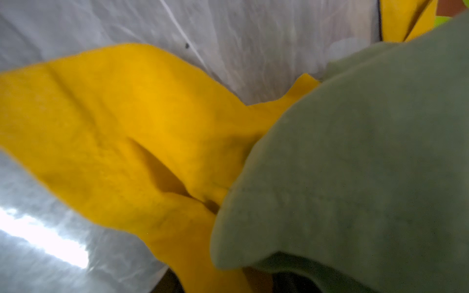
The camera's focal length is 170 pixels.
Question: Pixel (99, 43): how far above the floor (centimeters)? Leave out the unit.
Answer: 0.0

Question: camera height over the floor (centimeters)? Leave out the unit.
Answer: 8.9

